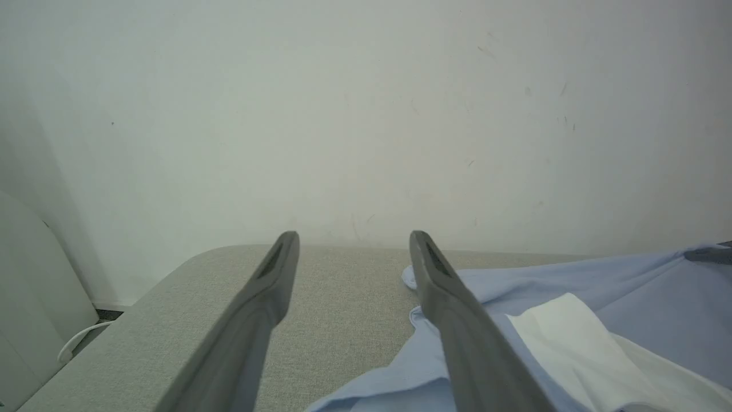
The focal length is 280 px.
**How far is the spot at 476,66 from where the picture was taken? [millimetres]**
About 483 millimetres.

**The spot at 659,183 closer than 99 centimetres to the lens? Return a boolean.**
true

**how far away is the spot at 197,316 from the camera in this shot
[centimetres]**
About 33 centimetres from the camera.

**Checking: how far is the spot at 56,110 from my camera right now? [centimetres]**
Somewhere near 58 centimetres.

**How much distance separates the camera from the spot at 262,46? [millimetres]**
Approximately 504 millimetres.

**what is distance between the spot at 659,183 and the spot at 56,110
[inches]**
That's roughly 50 inches.

